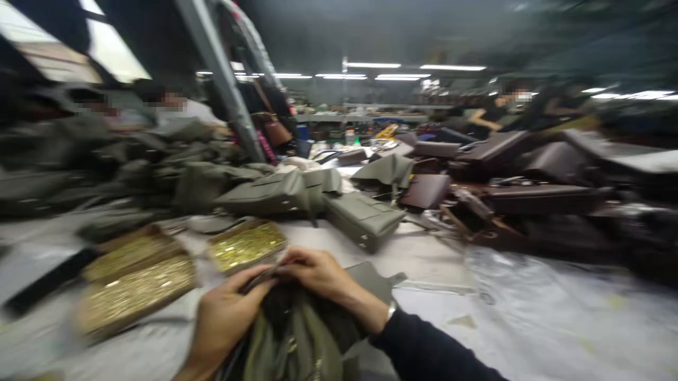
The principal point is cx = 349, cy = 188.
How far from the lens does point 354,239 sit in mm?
481

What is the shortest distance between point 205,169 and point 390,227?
62.7 centimetres

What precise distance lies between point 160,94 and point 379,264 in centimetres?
239.9

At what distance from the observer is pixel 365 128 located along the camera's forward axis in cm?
221.3

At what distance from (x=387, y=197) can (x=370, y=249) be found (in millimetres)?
345

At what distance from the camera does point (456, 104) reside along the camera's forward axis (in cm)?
213.3

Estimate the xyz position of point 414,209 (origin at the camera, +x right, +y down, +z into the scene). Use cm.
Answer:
(26.3, 11.2, 66.6)

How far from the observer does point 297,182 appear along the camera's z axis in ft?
1.750

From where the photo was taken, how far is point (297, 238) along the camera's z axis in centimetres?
50.9

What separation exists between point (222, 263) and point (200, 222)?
23.6 cm

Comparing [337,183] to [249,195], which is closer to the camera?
[249,195]

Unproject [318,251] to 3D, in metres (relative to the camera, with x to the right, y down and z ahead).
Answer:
(-0.052, 0.142, 0.281)

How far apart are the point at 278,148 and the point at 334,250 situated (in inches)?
27.64

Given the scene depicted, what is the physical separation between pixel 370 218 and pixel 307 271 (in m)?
0.237

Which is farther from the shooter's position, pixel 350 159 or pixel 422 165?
pixel 350 159

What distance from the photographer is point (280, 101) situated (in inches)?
29.81

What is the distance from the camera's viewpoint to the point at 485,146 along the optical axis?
67.1 centimetres

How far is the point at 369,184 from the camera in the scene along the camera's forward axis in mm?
784

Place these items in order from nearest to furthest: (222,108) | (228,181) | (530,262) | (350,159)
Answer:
1. (530,262)
2. (228,181)
3. (222,108)
4. (350,159)

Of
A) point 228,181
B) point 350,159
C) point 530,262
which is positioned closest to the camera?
point 530,262

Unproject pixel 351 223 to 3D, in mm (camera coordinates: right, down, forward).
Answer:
(6, 127, 454)

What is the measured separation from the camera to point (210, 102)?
669 mm
